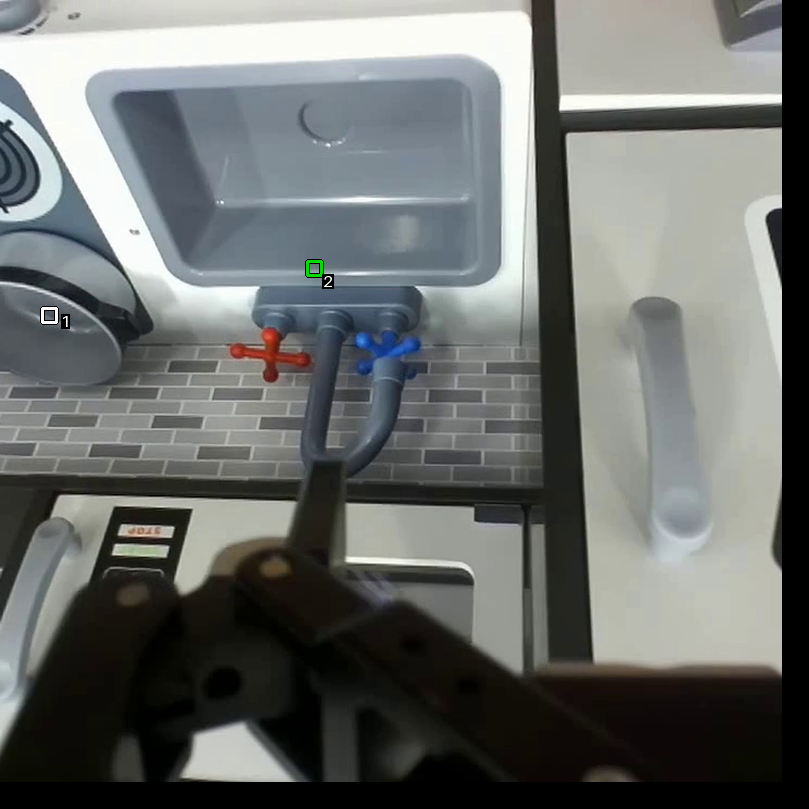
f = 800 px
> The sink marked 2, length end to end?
10.1 inches
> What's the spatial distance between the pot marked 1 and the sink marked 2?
8.0 inches
